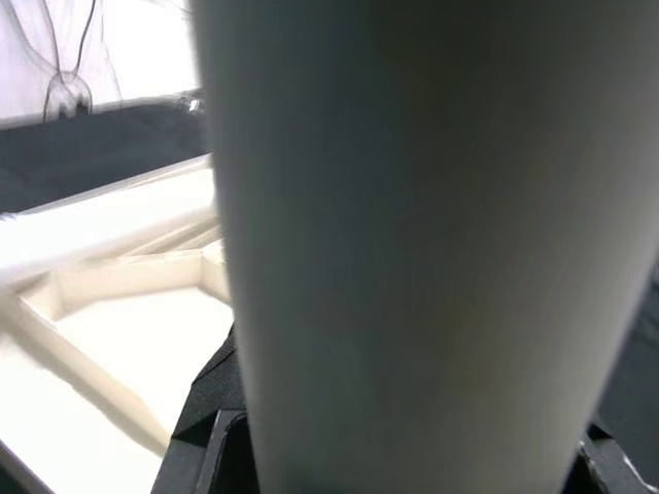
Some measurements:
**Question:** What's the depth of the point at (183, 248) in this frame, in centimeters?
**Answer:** Approximately 34.5 centimeters.

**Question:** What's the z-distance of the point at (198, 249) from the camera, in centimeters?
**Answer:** Approximately 35.1 centimeters.

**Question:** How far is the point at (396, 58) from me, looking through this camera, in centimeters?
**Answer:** Approximately 4.6 centimeters.

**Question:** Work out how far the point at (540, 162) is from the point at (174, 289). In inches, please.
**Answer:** Approximately 12.4 inches.

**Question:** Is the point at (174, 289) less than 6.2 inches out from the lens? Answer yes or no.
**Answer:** No.

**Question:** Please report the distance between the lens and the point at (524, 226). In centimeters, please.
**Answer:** Approximately 4.9 centimeters.

